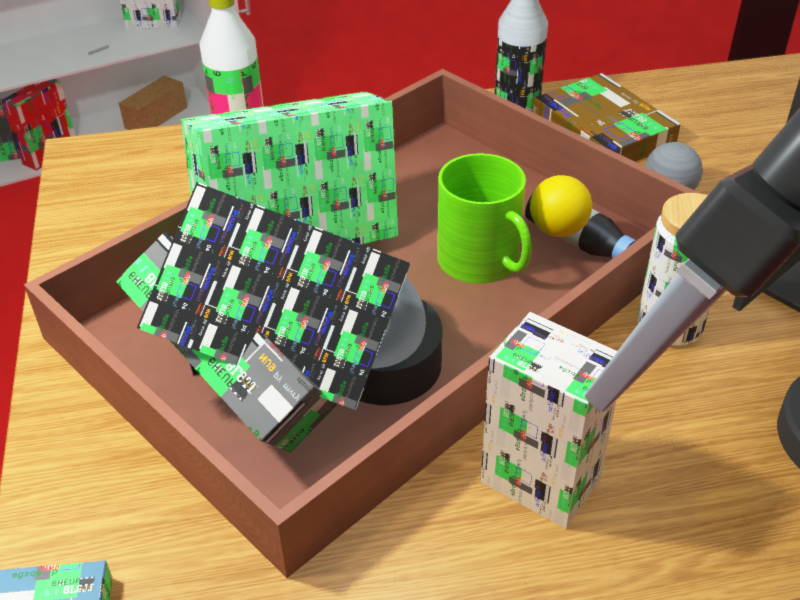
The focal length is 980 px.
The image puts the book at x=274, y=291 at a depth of 0.865 metres.
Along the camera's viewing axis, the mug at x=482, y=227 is 1.019 metres out.
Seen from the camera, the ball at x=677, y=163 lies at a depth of 1.137 metres.
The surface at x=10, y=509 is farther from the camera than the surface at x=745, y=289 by 0.355 metres.
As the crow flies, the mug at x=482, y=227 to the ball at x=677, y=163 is 0.277 metres.
